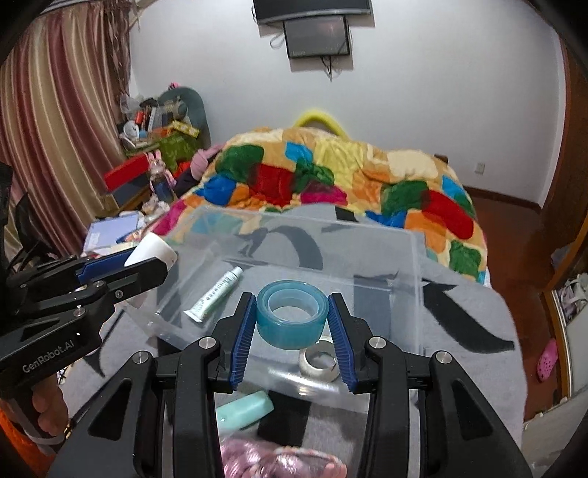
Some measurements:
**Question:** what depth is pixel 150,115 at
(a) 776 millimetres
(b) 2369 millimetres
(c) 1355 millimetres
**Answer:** c

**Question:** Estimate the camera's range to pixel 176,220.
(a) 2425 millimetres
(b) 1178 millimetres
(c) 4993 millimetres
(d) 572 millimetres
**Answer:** d

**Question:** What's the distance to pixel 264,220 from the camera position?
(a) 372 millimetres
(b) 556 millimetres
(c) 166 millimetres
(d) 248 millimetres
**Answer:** d

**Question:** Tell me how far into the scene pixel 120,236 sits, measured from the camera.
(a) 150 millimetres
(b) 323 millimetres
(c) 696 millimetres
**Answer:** c

